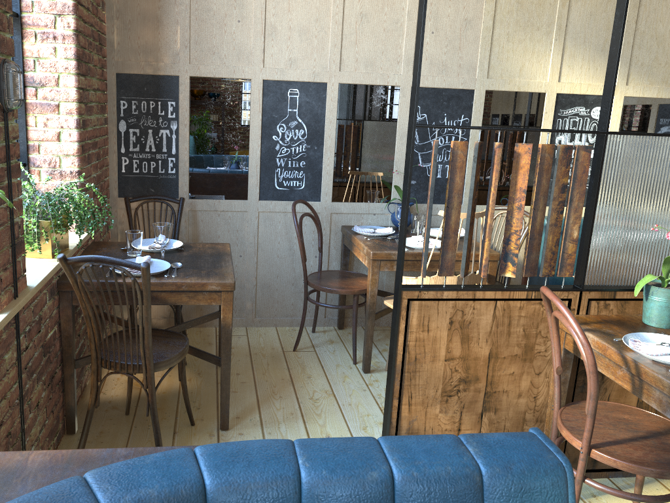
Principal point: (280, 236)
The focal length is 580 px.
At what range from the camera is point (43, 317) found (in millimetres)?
2231

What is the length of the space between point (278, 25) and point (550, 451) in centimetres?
304

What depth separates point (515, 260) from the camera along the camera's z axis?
2.16 meters

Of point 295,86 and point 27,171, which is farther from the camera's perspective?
point 295,86

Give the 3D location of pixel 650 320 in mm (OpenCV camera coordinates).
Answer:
(1375, 311, 2139)

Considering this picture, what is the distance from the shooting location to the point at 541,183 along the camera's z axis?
212 cm

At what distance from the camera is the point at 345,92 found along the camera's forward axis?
12.1ft

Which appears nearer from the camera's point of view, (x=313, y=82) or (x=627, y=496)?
(x=627, y=496)

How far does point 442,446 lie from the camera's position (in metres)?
1.13

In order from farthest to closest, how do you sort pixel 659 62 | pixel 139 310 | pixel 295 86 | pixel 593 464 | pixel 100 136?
1. pixel 659 62
2. pixel 295 86
3. pixel 100 136
4. pixel 593 464
5. pixel 139 310

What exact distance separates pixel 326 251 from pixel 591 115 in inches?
79.8

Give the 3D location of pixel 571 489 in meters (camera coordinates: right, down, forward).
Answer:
(0.55, 0.48, 1.09)

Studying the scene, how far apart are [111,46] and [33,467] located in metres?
2.93

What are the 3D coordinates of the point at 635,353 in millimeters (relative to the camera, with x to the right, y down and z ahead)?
(1157, 381, 1875)

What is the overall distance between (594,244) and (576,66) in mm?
2140

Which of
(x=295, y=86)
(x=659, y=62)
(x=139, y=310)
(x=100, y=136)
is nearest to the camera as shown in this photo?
(x=139, y=310)

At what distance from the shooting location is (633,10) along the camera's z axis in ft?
12.5

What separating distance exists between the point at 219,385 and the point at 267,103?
1.76 metres

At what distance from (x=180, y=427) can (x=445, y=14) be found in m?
2.92

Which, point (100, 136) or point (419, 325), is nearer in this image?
point (419, 325)

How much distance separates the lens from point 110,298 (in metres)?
2.17

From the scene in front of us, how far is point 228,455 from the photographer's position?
1071 millimetres

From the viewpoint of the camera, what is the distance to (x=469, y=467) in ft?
3.53
